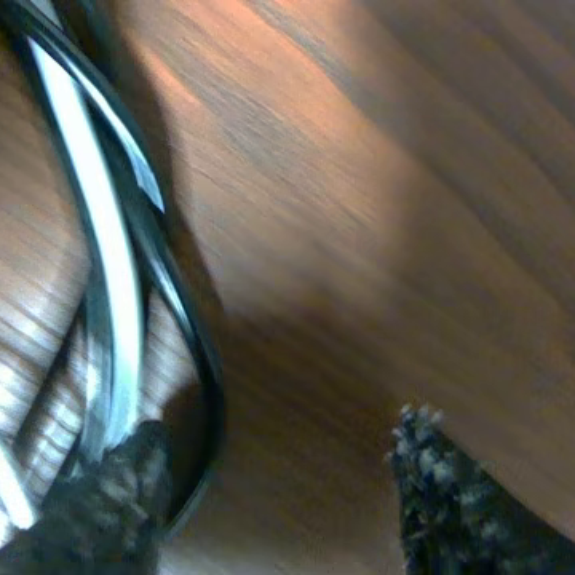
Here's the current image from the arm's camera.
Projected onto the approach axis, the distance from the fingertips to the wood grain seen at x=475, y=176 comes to 2.7 centimetres.
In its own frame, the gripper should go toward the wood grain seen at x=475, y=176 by 3.9 centimetres right and 4.9 centimetres up.
